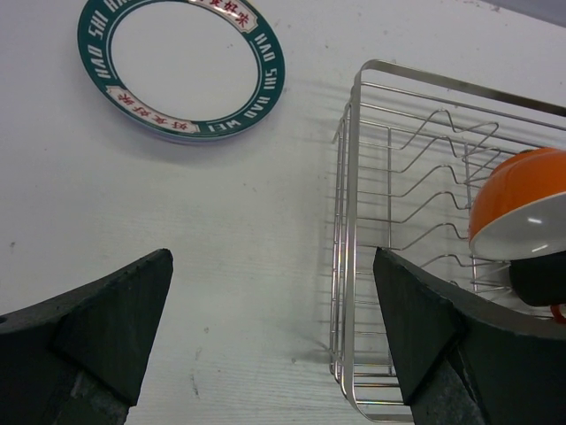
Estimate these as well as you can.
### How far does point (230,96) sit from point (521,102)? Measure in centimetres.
30.3cm

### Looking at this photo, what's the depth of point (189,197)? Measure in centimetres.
35.7cm

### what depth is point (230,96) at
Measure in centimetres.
36.5cm

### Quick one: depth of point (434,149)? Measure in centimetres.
45.0cm

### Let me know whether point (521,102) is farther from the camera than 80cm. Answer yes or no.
no

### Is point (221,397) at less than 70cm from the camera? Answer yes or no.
yes

